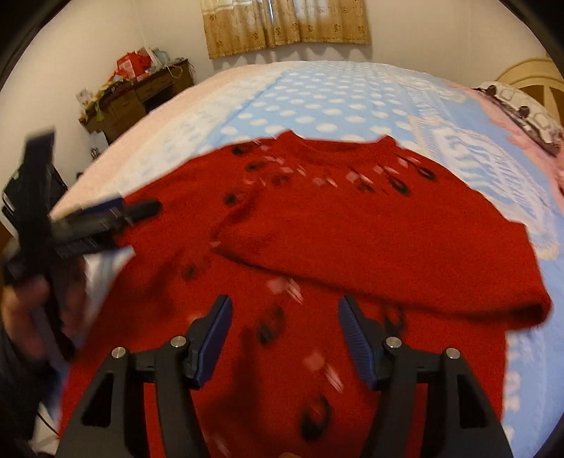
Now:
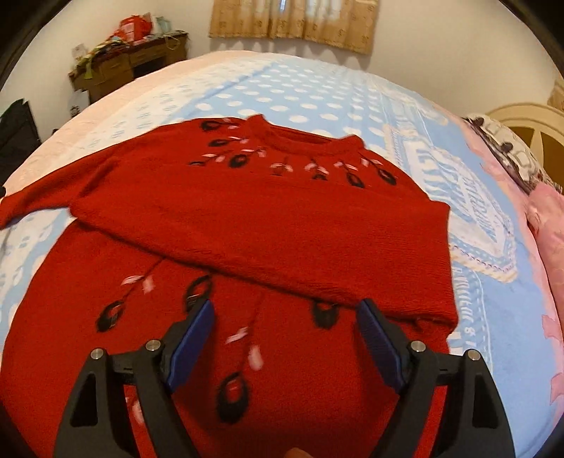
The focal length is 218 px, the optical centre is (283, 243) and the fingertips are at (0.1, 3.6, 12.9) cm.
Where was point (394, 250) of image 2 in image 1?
[449, 250]
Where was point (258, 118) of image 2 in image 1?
[288, 134]
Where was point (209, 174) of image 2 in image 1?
[254, 200]
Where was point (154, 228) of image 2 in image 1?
[211, 260]
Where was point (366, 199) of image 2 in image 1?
[414, 202]
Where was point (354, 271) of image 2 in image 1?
[415, 275]
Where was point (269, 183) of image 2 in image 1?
[317, 201]
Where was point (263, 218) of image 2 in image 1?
[320, 239]
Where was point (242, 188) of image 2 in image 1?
[292, 211]
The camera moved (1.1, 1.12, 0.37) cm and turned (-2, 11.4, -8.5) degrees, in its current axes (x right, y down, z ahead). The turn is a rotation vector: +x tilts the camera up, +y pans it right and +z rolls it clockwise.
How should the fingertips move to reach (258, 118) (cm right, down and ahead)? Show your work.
In image 1: (288, 134)
Lens distortion: too large to triangulate
Depth by eye ≈ 27.5 cm
Right of the camera ≈ -3.5 cm
Down from the camera ≈ -18.0 cm
From the fingertips = (right, down, depth) − fingertips = (-3.5, -18.0, 27.5) − (0.1, 3.6, 12.9) = (-3.6, -21.6, 14.6) cm
Would the fingertips close on that exact spot? no
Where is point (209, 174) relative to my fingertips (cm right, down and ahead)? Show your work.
In image 1: (254, 200)
Lens distortion: small
Corrected for the turn = (254, 200) rotated by (2, -11.4, 8.5) degrees = (216, 183)
Disparity in y = 183 − 174 = 9 px, too small to triangulate
Depth by eye ≈ 19.9 cm
Right of the camera ≈ -7.3 cm
Down from the camera ≈ -6.8 cm
From the fingertips = (right, down, depth) − fingertips = (-7.3, -6.8, 19.9) − (0.1, 3.6, 12.9) = (-7.4, -10.4, 7.0) cm
Would the fingertips close on that exact spot? no
